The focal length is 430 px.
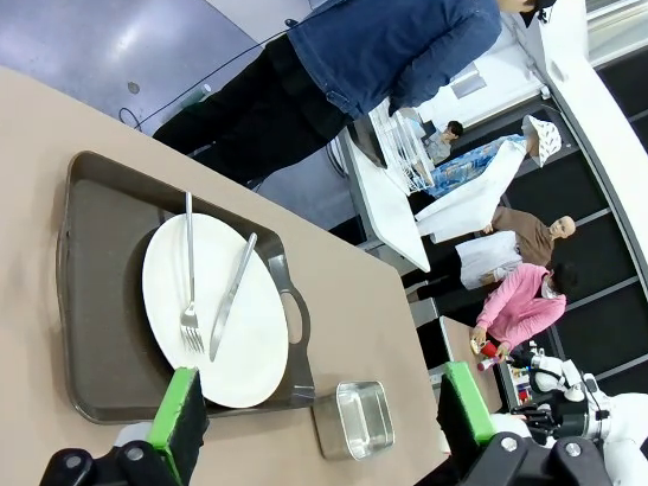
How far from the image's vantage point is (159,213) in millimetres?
510

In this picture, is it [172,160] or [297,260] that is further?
[297,260]

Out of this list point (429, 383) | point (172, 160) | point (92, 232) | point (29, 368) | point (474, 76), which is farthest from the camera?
point (474, 76)

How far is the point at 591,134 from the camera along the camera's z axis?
3664 mm

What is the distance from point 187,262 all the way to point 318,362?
1.009 ft

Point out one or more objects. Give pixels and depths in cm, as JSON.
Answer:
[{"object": "plate", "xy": [224, 320], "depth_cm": 52.4}]

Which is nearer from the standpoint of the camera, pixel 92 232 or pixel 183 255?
pixel 92 232

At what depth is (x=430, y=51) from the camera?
1.008m

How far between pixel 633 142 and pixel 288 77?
3920mm

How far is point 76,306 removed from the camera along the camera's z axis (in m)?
0.363

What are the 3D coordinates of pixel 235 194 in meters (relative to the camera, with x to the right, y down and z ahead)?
(-0.145, -0.079, 0.690)

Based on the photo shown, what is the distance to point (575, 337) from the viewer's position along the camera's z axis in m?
3.570

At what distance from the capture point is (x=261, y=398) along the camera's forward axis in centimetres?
51.1

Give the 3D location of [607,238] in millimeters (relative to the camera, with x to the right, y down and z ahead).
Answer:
(2753, -61, 3569)

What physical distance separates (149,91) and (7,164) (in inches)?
70.26

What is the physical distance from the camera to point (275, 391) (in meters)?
0.572

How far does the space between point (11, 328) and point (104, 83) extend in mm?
1715

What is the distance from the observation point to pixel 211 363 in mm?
479
